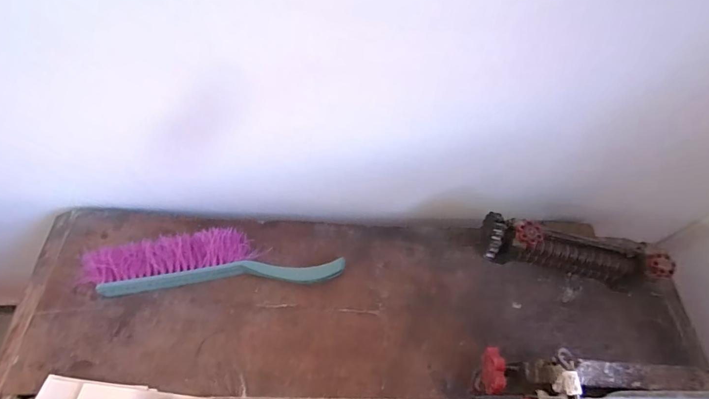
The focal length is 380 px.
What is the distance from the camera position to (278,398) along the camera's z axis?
0.484m

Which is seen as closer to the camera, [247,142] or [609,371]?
[609,371]

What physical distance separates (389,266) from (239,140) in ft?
5.384

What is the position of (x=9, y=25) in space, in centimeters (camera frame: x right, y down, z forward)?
(-111.6, -56.2, 121.8)

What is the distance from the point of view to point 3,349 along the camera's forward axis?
19.50 inches

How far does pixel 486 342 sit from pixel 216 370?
36.9 centimetres

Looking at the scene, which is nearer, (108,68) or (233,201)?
(108,68)

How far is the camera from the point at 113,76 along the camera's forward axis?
62.19 inches

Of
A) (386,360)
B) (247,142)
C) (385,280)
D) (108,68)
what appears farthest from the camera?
(247,142)

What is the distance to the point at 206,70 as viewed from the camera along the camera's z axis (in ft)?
5.762

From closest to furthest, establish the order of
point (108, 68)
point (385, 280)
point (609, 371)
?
point (609, 371), point (385, 280), point (108, 68)

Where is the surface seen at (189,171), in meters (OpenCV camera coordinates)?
(-0.876, -0.147, 2.012)

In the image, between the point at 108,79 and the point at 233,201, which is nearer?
the point at 108,79

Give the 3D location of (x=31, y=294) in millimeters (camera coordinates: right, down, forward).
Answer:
(-454, 133, 534)

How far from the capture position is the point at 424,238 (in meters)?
0.611

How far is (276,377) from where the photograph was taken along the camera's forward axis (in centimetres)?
49.5

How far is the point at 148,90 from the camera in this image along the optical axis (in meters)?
1.692

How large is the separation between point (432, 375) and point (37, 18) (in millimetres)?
1648

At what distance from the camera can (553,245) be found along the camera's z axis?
1.819ft

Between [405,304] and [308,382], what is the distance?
171mm

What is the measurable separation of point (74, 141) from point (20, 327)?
4.565 feet

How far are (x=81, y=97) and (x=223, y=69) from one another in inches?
22.86

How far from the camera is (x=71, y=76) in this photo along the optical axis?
1.475 meters
